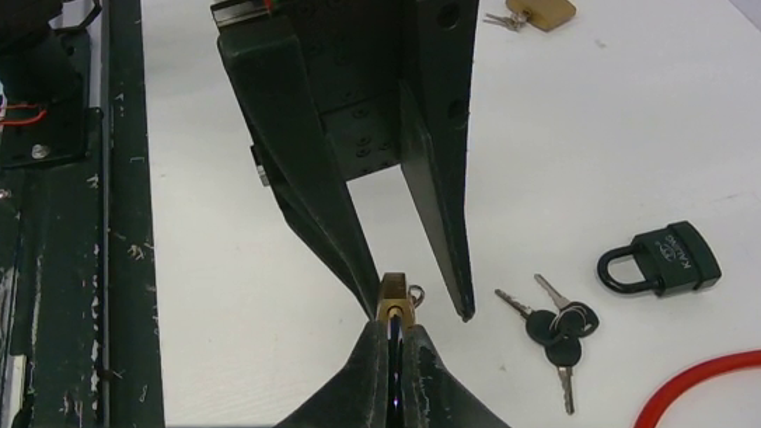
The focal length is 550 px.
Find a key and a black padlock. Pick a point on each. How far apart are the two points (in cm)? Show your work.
Key: pixel (562, 351), depth ≈ 40.1 cm
Black padlock: pixel (674, 260), depth ≈ 42.6 cm
Difference across the image ≈ 11.7 cm
Depth difference = 42.6 - 40.1 = 2.5 cm
Total distance = √(difference across the image² + depth difference²) = √(11.7² + 2.5²) = 12.0 cm
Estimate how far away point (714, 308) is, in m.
0.433
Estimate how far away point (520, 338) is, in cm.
41.2
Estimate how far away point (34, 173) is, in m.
0.478
